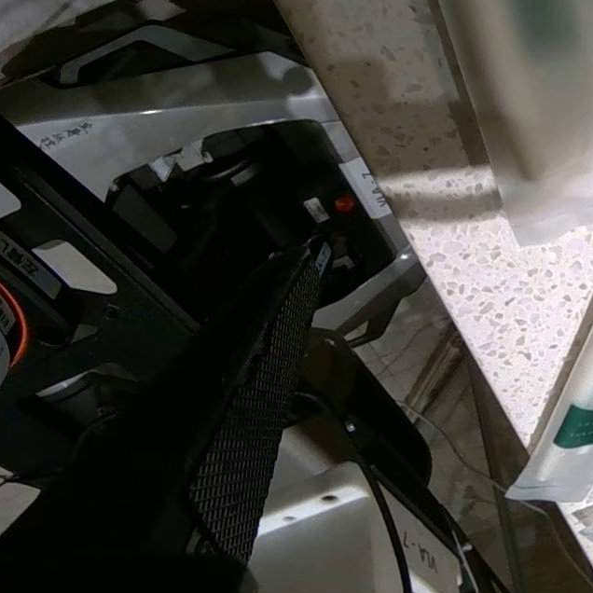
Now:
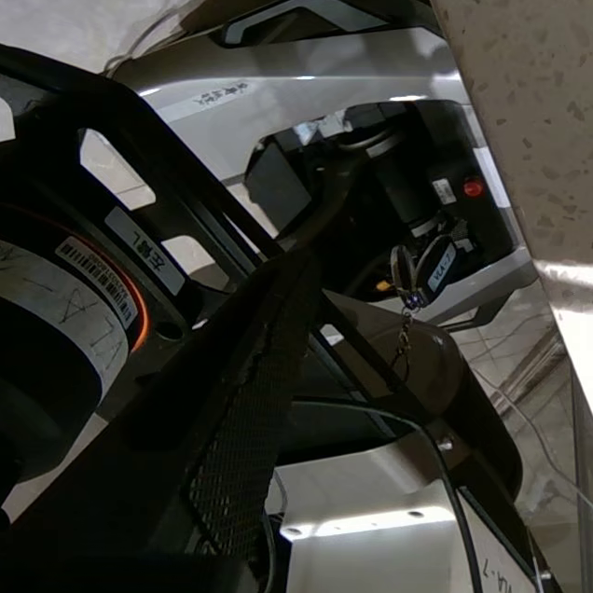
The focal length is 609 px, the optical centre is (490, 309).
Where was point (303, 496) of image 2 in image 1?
hidden
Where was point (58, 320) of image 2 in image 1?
out of view
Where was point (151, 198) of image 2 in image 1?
[16, 204]
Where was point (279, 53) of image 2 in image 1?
[122, 89]
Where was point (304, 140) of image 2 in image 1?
[162, 176]
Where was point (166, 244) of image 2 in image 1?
[37, 251]
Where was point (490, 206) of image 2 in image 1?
[365, 218]
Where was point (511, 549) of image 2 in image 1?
[428, 523]
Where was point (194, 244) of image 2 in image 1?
[69, 248]
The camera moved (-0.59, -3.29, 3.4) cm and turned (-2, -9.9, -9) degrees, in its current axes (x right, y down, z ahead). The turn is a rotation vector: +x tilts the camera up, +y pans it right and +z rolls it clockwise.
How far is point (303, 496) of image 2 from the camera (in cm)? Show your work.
Same point in image 1: hidden, so can't triangulate
Estimated depth ≈ 37.9 cm
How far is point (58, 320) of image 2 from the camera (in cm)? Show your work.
Same point in image 1: out of view, so can't triangulate
Estimated depth ≈ 20.1 cm
